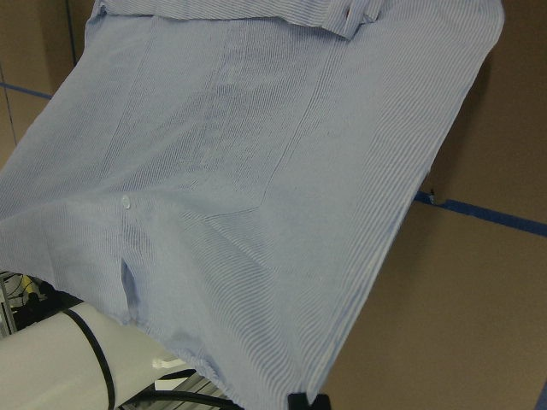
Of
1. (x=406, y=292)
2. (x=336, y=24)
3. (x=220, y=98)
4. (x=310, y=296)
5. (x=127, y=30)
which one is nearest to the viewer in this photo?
(x=310, y=296)

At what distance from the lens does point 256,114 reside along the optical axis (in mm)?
339

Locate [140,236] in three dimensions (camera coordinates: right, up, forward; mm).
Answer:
(-104, -25, 306)

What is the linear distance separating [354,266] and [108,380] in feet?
0.727

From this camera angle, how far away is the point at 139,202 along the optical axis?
1.024ft

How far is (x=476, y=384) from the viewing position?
37.1 cm

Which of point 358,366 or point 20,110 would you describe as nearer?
point 358,366

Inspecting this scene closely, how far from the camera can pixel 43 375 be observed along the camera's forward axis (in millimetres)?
288

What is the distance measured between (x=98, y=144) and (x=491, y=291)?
396mm

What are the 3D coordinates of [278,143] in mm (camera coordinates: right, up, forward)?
(3, 48, 317)

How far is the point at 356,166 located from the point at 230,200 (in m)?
0.104

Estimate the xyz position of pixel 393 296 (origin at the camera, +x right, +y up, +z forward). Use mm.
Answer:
(122, -95, 405)

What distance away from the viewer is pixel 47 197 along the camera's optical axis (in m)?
0.387

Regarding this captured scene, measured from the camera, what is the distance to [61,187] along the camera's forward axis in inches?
15.33

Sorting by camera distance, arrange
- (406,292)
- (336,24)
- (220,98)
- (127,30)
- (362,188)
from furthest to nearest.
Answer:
(127,30)
(406,292)
(220,98)
(336,24)
(362,188)

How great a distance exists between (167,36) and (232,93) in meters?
0.119

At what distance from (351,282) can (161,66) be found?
31.2 centimetres

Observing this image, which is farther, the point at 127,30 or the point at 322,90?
the point at 127,30

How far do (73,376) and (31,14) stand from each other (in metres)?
0.762

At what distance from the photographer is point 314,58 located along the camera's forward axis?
1.055 feet

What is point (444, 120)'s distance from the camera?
254 mm

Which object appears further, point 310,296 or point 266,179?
point 266,179

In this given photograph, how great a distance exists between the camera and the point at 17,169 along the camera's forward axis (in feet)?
1.325
